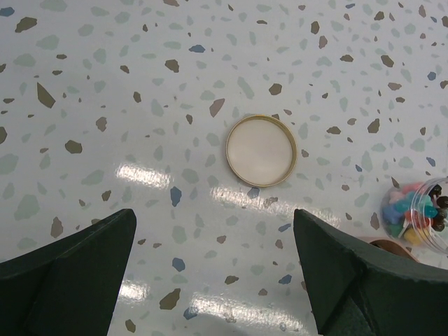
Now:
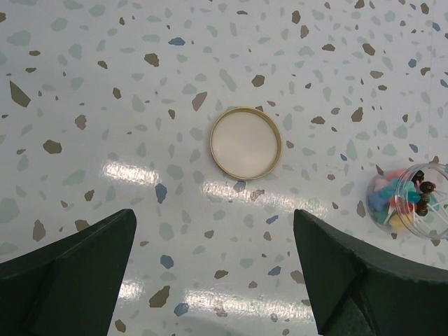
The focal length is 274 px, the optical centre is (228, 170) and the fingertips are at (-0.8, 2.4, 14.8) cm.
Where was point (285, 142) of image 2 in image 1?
[300, 151]
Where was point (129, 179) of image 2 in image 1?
[145, 181]
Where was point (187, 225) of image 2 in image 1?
[200, 229]
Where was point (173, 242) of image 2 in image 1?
[186, 245]
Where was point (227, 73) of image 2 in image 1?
[245, 80]
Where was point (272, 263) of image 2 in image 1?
[283, 271]
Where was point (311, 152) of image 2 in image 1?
[325, 162]
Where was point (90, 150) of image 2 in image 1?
[109, 152]
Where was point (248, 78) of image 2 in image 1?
[265, 86]
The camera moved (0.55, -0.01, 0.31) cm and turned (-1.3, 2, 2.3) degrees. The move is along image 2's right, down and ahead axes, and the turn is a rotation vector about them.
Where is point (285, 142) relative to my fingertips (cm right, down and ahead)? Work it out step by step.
Same point in image 1: (300, 151)
Lens distortion: small
Corrected for the turn = (300, 151) rotated by (1.3, -2, -2.3) degrees = (289, 142)
Shift in x = 289 - 285 = 4 px, too small to triangulate
Depth ≈ 33.5 cm
Right of the camera = (x - centre x) × depth / focal length = (285 - 228) × 33.5 / 274 = 7.0 cm
Down from the camera = (y - centre y) × depth / focal length = (142 - 170) × 33.5 / 274 = -3.4 cm
From the fingertips = (right, down, depth) - fingertips = (7.0, -3.4, 33.5) - (-0.8, 2.4, 14.8) = (7.8, -5.8, 18.7) cm
Would the fingertips close on that exact spot? no
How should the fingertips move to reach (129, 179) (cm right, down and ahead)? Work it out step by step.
Same point in image 1: (145, 181)
Lens distortion: small
Corrected for the turn = (145, 181) rotated by (1.3, -2, -2.3) degrees = (135, 178)
Shift in x = 135 - 129 = 6 px, too small to triangulate
Depth ≈ 29.5 cm
Right of the camera = (x - centre x) × depth / focal length = (129 - 228) × 29.5 / 274 = -10.7 cm
Down from the camera = (y - centre y) × depth / focal length = (179 - 170) × 29.5 / 274 = 1.0 cm
From the fingertips = (right, down, depth) - fingertips = (-10.7, 1.0, 29.5) - (-0.8, 2.4, 14.8) = (-9.9, -1.4, 14.7) cm
Would the fingertips close on that exact spot? no
